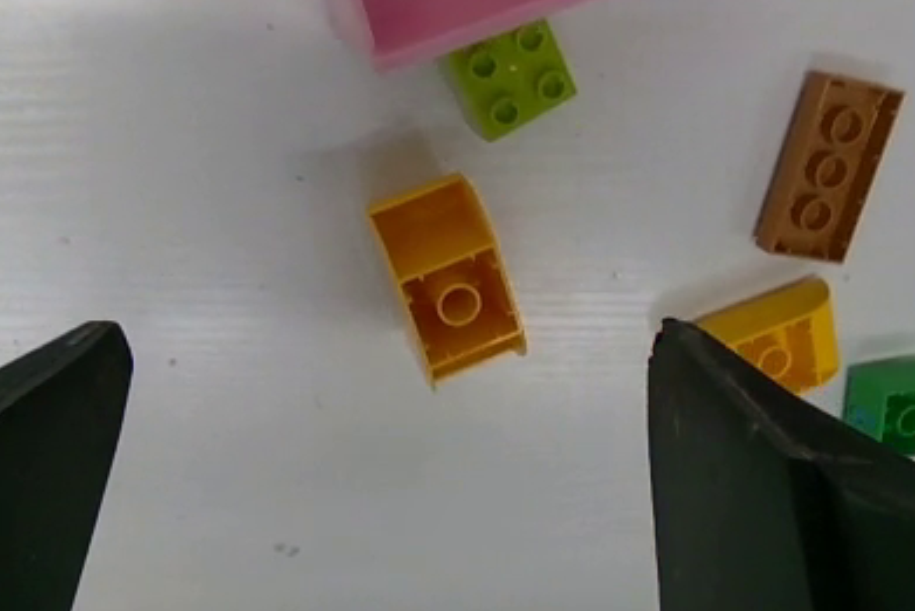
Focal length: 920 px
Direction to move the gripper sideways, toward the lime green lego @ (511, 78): right.
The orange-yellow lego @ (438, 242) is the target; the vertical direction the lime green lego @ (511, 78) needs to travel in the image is down.
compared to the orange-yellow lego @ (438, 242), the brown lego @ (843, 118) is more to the right in this shot.
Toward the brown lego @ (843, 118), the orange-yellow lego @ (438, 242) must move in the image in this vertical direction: up.
